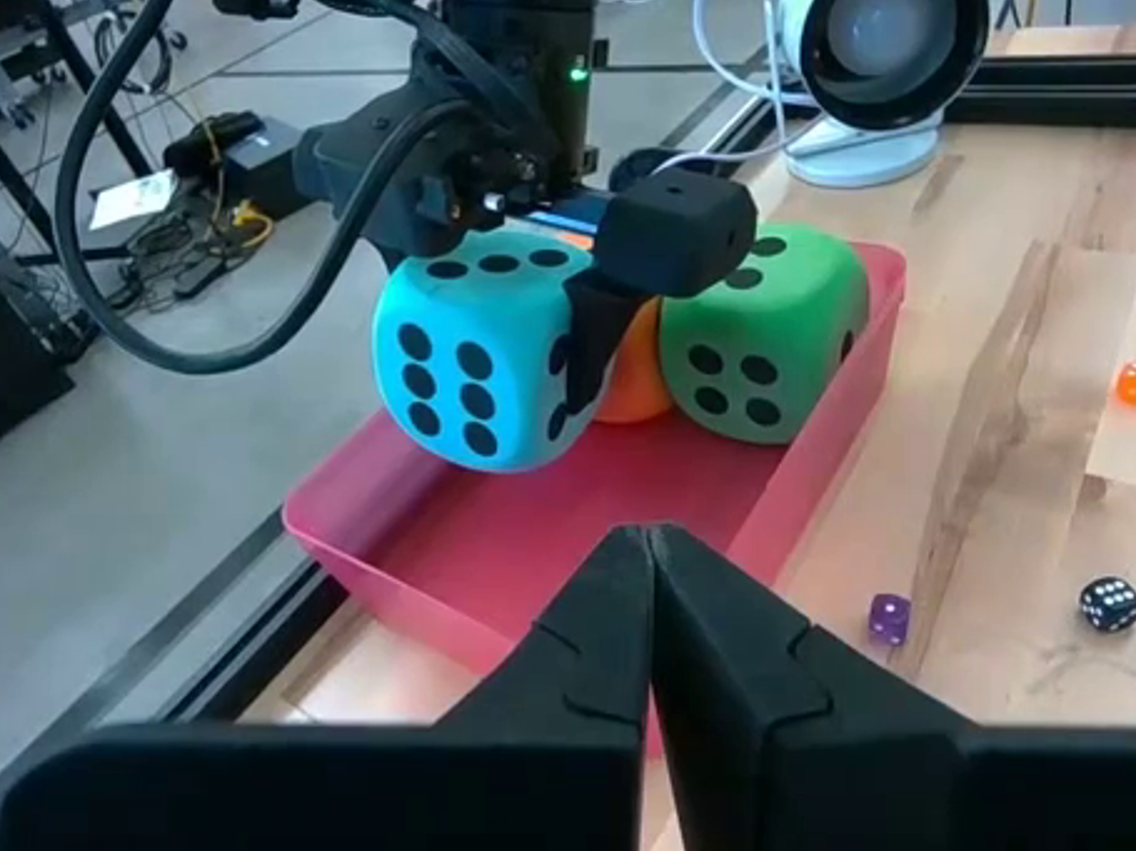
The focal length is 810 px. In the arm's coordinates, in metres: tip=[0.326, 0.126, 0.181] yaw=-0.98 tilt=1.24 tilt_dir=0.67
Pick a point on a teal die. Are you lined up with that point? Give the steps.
Teal die: at (480, 350)
Where the gripper would land if it went straight down: below the image
Error right in the image ≈ -0.067 m
Error up in the image ≈ 0.181 m
Image right, in the arm's axes = (cos(yaw), sin(yaw)) = (cos(-0.98), sin(-0.98)) = (0.557, -0.830)
Image up, in the arm's axes = (-sin(yaw), cos(yaw)) = (0.830, 0.557)
Move = error right * image right + error up * image up = -0.067 * (0.557, -0.830) + 0.181 * (0.830, 0.557) = (0.113, 0.156) m
New position = tip + move = (0.326, 0.126) + (0.113, 0.156) = (0.439, 0.282) m
Length of the move = sqrt(0.113^2 + 0.156^2) = 0.193 m
Lined up (within 0.02 m)? 0.193 >= 0.02, so no
